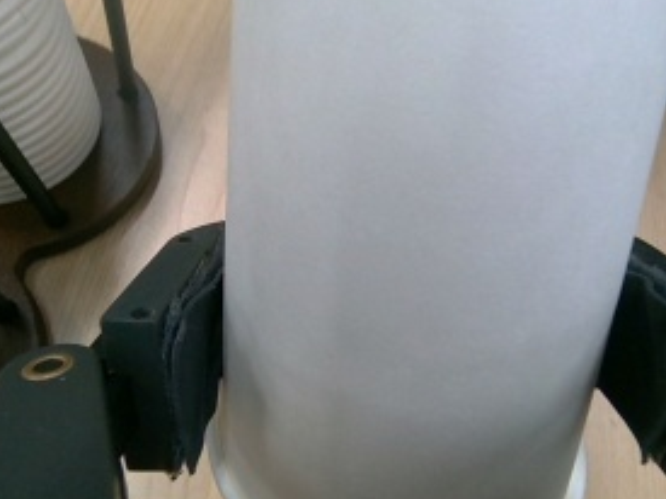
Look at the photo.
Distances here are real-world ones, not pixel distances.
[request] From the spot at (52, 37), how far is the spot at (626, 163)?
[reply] 169 millimetres
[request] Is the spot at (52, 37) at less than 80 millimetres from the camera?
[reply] No
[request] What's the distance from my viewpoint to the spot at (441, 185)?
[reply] 57 millimetres
